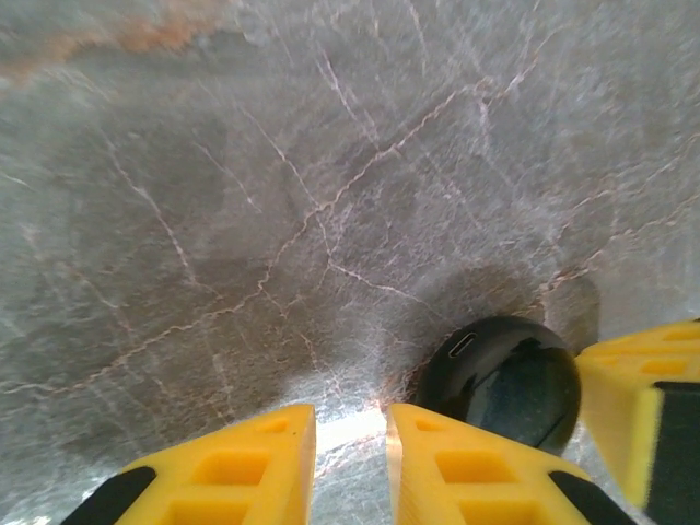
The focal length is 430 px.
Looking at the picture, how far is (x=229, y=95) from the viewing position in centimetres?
8.4

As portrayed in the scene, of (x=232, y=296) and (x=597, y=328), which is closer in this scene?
(x=232, y=296)

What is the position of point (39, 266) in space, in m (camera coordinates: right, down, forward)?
(-0.055, 0.001, 0.077)

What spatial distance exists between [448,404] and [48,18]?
11.0 centimetres

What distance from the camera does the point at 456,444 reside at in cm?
7.2

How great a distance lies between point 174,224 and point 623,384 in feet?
0.376

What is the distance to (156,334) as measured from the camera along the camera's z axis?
8.7 centimetres

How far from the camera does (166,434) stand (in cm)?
9.2

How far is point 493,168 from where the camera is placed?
113 mm

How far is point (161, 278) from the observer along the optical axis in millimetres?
85

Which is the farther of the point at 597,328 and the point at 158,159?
the point at 597,328

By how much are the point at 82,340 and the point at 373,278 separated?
0.063 m

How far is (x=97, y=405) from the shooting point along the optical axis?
85 mm

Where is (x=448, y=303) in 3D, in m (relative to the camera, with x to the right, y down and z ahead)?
(0.028, 0.011, 0.116)

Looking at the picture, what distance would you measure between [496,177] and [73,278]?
0.100 metres

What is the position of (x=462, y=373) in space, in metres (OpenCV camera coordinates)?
(0.028, 0.027, 0.104)

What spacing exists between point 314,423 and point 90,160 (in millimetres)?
67

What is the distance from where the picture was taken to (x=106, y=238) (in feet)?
0.262

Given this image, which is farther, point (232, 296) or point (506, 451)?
point (232, 296)

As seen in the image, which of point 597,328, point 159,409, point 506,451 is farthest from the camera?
point 597,328

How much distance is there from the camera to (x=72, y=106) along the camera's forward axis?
2.91 inches

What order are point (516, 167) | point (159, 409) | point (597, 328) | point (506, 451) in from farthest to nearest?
point (597, 328), point (516, 167), point (159, 409), point (506, 451)

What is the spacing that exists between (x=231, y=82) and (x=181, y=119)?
0.012 metres
